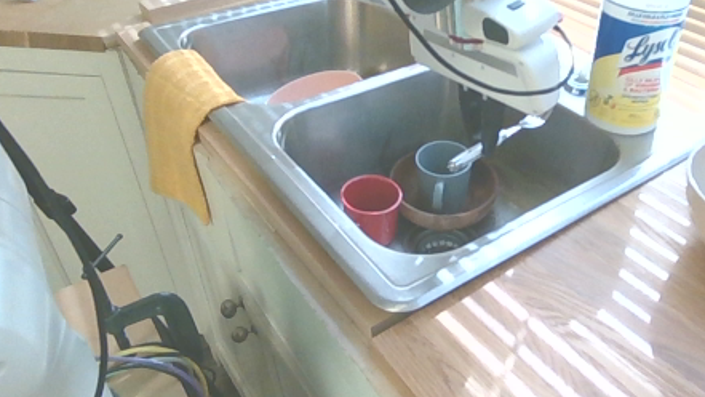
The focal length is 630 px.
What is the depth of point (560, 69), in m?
0.620
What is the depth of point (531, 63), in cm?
59.4
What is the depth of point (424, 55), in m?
0.729
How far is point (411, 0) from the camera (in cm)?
51.5
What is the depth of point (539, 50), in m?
0.600
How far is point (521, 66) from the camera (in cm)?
59.9
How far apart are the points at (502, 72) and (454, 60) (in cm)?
7.2
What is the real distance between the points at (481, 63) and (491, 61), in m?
0.013
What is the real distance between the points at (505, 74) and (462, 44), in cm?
5.4
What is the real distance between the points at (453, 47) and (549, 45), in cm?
11.8
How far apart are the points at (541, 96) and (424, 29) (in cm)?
17.1
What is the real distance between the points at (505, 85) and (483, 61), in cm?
3.6
